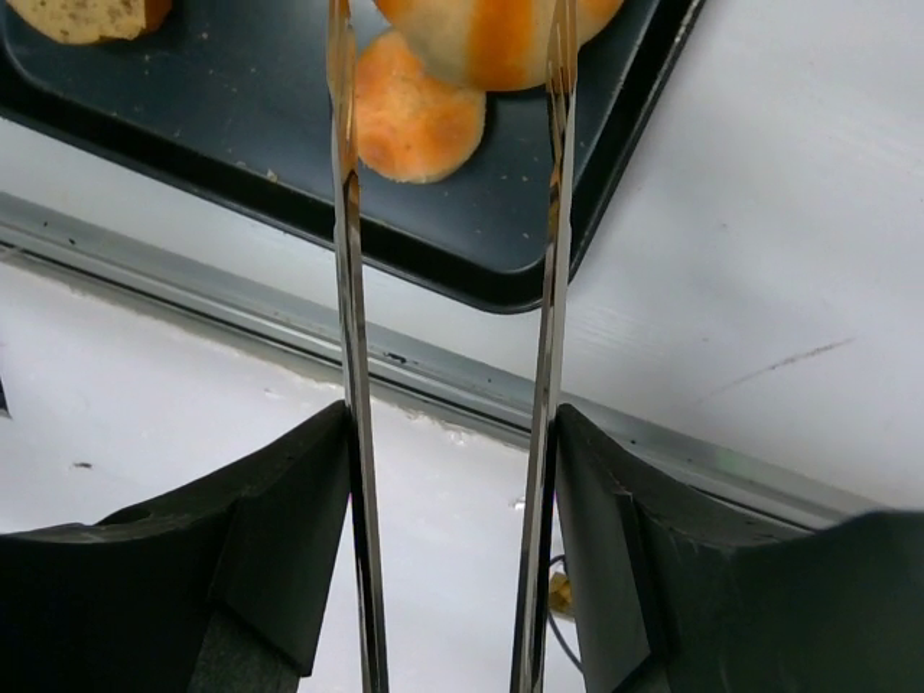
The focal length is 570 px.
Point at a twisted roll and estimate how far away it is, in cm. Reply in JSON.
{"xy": [490, 29], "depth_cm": 20.1}
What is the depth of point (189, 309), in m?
0.35
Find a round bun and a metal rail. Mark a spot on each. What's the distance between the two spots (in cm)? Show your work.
Round bun: pixel (412, 123), depth ~ 25.0 cm
Metal rail: pixel (433, 377), depth ~ 34.7 cm
Gap across the image ~ 11.8 cm
Depth gap = 34.7 - 25.0 = 9.7 cm
Straight-line distance = sqrt(gap across the image**2 + depth gap**2) = sqrt(11.8**2 + 9.7**2) = 15.3 cm
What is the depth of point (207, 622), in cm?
6.9
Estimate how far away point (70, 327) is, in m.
0.36
